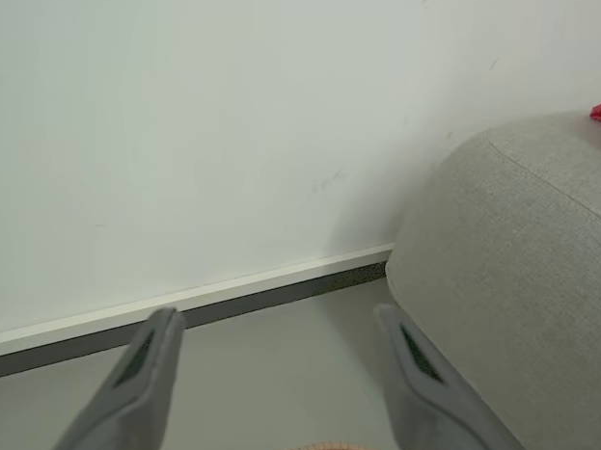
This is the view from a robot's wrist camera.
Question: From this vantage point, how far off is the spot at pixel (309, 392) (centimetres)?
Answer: Approx. 60.3 cm.

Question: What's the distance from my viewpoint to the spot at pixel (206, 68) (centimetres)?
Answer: Approx. 47.2 cm.

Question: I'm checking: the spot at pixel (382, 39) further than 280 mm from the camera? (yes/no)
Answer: Yes.

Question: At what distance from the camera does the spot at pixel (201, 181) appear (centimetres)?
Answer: Approx. 54.0 cm.

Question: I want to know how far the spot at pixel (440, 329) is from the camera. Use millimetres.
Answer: Approx. 552 mm.

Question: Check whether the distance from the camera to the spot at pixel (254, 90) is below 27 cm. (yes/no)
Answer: No.

